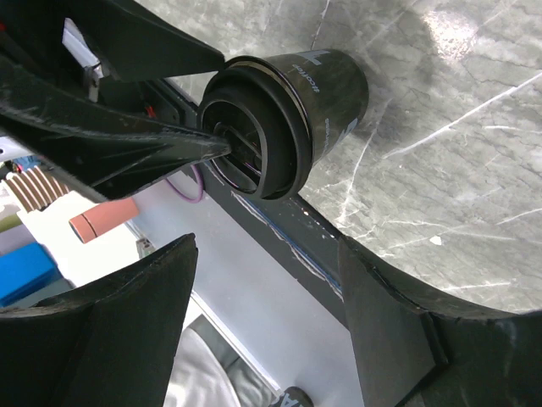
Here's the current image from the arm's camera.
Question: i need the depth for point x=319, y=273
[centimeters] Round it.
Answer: 40 cm.

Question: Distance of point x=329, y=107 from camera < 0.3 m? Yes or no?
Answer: Yes.

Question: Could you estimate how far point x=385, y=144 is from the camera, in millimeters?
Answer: 263 mm.

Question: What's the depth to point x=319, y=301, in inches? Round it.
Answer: 17 in.

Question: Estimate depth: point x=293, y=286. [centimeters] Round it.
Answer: 46 cm.

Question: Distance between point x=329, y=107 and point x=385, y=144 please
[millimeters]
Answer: 83 mm.

